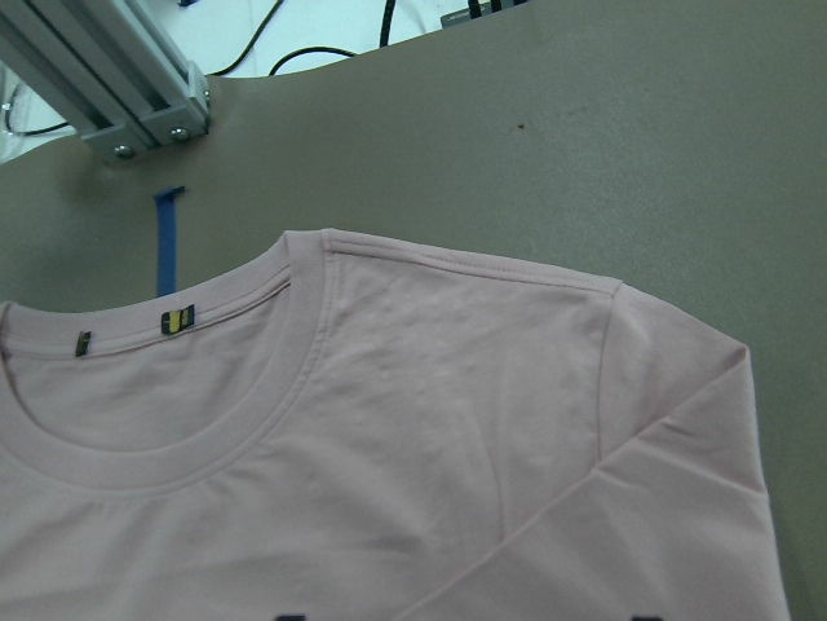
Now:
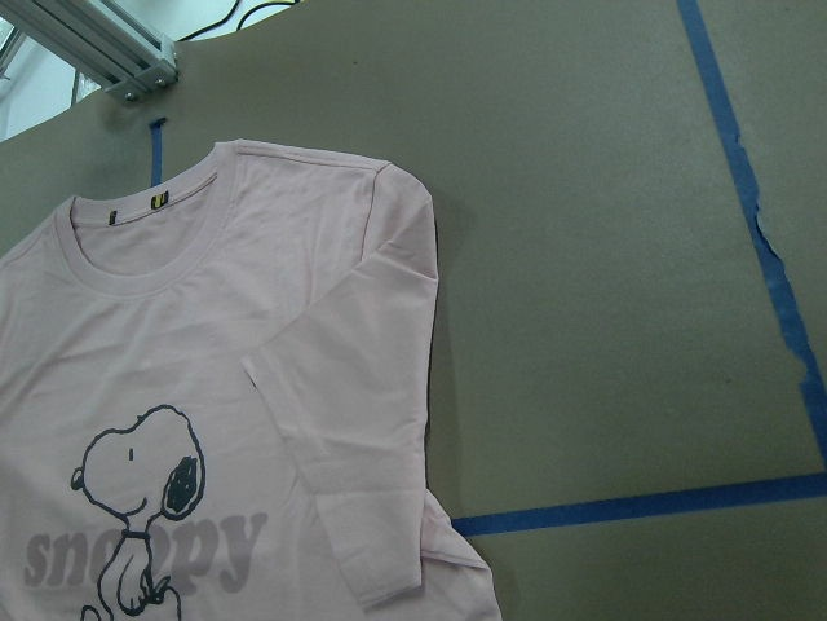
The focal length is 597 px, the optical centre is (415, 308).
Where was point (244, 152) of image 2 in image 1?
[340, 249]
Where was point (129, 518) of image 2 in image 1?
out of view
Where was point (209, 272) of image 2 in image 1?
[285, 454]
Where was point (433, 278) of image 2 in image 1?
[761, 493]
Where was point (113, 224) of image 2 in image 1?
[83, 355]
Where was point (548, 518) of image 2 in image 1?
out of view
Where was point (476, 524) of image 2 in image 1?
out of view
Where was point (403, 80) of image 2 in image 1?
[615, 156]
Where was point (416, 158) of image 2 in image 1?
[667, 276]
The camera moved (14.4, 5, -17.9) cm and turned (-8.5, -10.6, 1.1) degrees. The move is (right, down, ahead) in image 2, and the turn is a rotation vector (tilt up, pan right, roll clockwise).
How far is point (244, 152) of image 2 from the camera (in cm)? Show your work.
Same point in image 1: (340, 249)
Lens distortion: small
Without the rotation = (340, 249) rotated by (8.5, 10.6, -1.1) degrees = (449, 158)
Shift in x = 449 - 244 = 205 px
Pixels from centre = 449 - 415 = 34 px
Depth = (focal length × move right - pixels from centre × move ahead) / shift = (597 × 14.4 - 34 × (-17.9)) / 205 = (8596.8 - (-608.6)) / 205 = 9205.4 / 205 = 44.9 cm
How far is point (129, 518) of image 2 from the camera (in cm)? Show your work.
Same point in image 1: out of view, so can't triangulate
Depth by eye ≈ 40.5 cm
